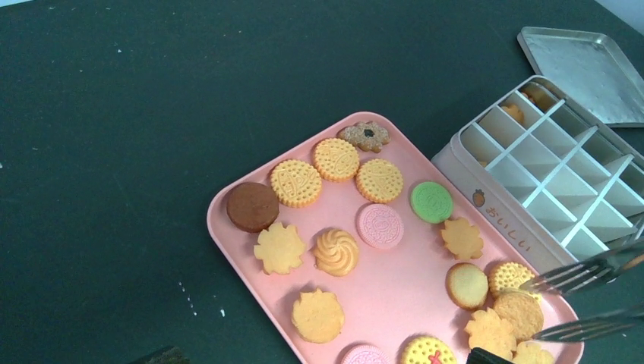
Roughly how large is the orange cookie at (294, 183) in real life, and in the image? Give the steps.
Actual span ≈ 4.6 cm
Edge pixels: (271, 183), (321, 183)
Apparent span = 321 - 271 = 50 px
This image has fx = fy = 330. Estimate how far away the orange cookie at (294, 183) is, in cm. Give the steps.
Distance = focal length * actual span / apparent span = 330 * 4.6 / 50 = 30.4 cm
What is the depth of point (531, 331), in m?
0.282
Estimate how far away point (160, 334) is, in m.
0.242
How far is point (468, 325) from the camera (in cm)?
27.6
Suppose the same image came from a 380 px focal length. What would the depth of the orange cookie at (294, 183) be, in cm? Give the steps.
Distance = focal length * actual span / apparent span = 380 * 4.6 / 50 = 35.0 cm
